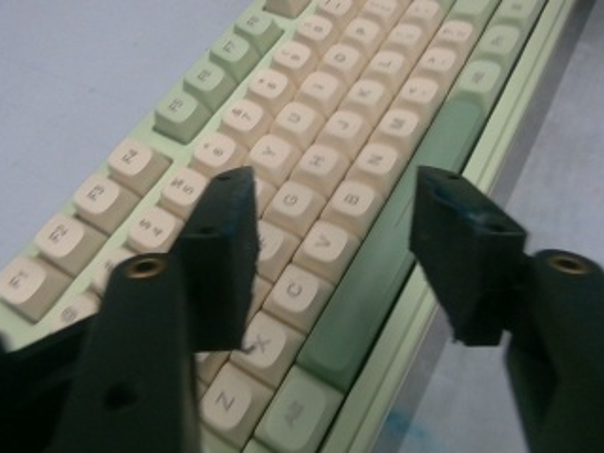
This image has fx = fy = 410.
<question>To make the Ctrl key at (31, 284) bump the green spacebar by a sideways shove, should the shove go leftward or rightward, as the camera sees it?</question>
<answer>rightward</answer>
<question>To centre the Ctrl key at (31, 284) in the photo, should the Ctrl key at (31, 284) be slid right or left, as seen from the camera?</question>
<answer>right</answer>
